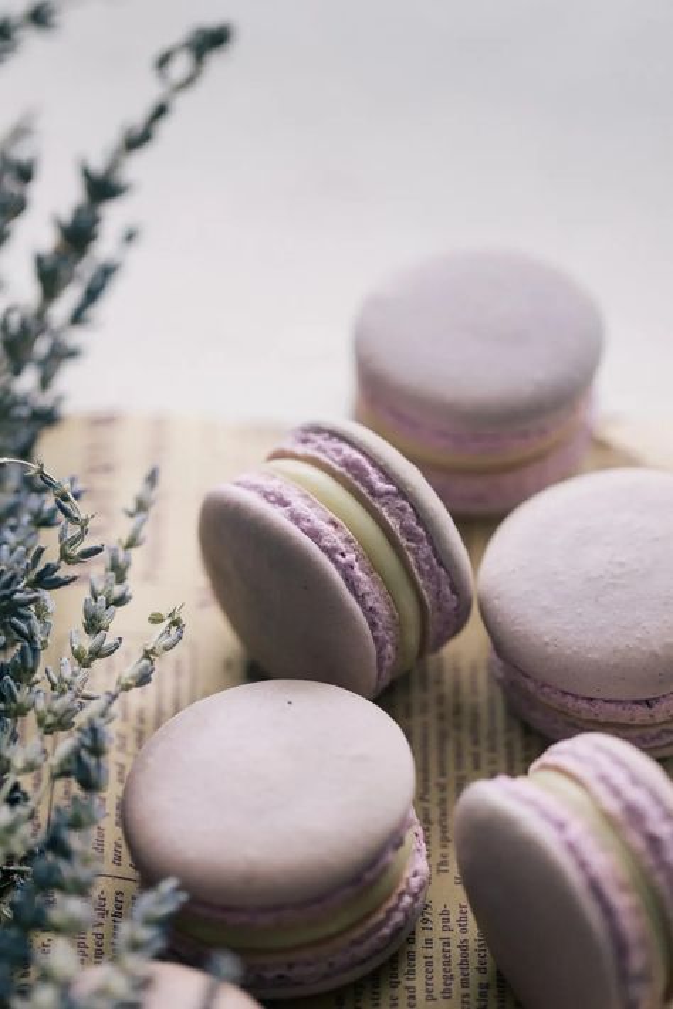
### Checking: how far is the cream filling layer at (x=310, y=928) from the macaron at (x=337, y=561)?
about 61 mm

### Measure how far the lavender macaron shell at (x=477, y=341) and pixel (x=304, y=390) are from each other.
about 75 mm

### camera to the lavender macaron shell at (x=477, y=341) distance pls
about 471 mm

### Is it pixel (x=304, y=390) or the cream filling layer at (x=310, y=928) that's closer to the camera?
the cream filling layer at (x=310, y=928)

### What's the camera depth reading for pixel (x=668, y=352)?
about 545 mm

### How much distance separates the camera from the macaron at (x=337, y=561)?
about 411 mm

